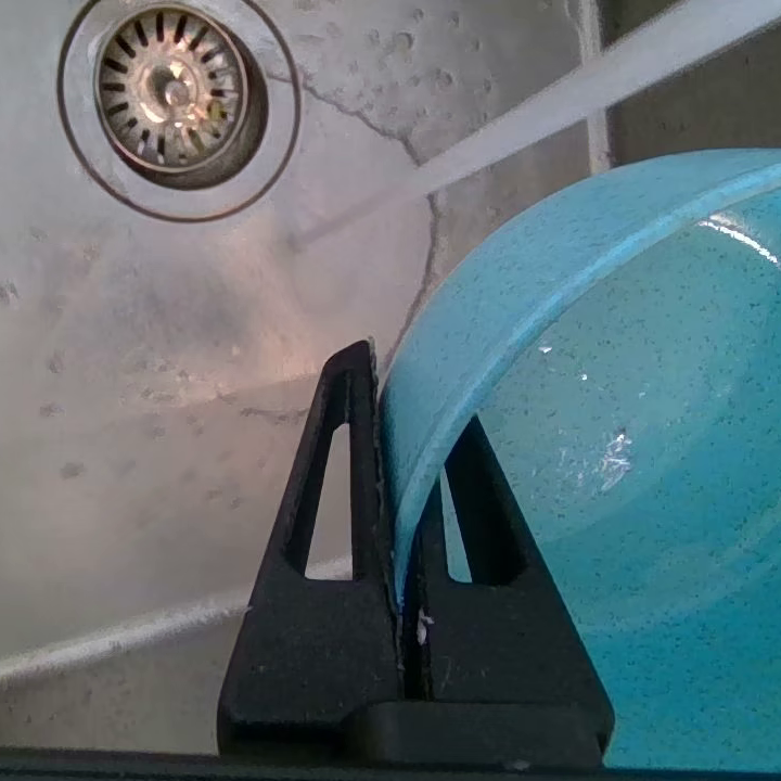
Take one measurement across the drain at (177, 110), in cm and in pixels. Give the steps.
True span ≈ 12.3 cm
Edges: (61, 110), (299, 110)
Span in pixels = 299 − 61 = 238 px
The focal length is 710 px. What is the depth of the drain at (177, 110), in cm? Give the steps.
Depth = focal length × true span / span in pixels = 710 × 12.3 / 238 = 36.7 cm
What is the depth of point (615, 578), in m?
0.158
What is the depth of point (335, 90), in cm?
38.8
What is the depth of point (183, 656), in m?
0.394
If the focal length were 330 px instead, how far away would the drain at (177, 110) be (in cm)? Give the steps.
Depth = focal length × true span / span in pixels = 330 × 12.3 / 238 = 17.1 cm
